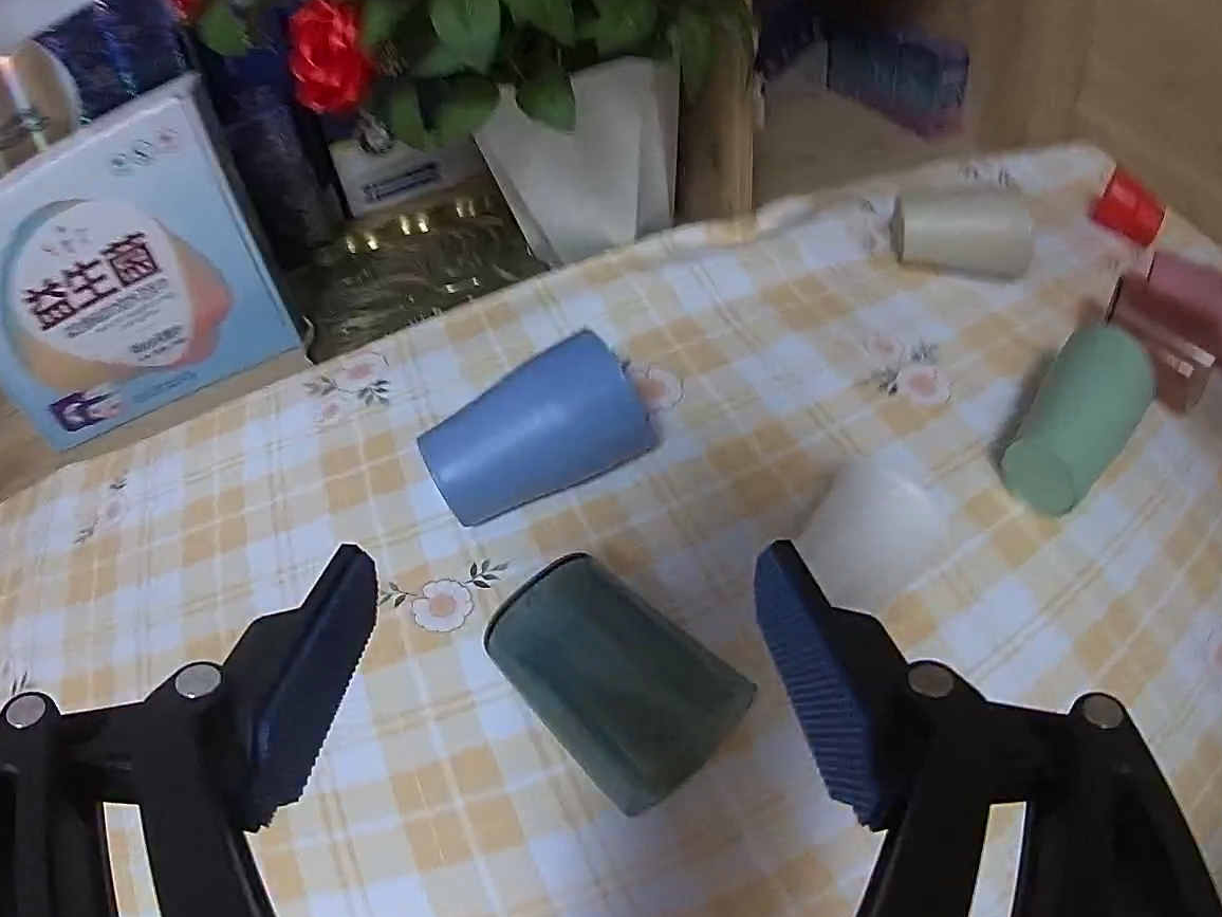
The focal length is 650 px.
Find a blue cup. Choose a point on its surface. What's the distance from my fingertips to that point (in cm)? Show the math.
Where the fingertips would meet: pixel (561, 548), depth ≈ 13.1 cm
Blue cup: pixel (563, 418), depth ≈ 30.5 cm
Ahead = object depth − fingertip depth = 30.5 − 13.1 = 17.4 cm
Right of the fingertips ≈ 0.1 cm
Down from the fingertips ≈ -1.6 cm
Straight-line distance = √(ahead² + right² + down²) = √(17.4² + 0.1² + (-1.6)²) = 17.5 cm
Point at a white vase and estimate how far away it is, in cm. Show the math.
Position in the image: (593, 189)
Edge pixels: (500, 186), (676, 139)
Apparent size = √((676 − 500)² + (186 − 139)²) = 182 px
True size ≈ 13.1 cm
Distance from the camera = focal length × true size / apparent size = 650 × 13.1 / 182 = 46.8 cm
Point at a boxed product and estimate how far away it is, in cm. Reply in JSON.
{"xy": [111, 285], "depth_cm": 40.1}
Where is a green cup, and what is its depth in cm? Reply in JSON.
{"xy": [633, 695], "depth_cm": 20.1}
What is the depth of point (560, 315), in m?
0.44
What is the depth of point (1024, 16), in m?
0.48
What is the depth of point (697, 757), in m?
0.19
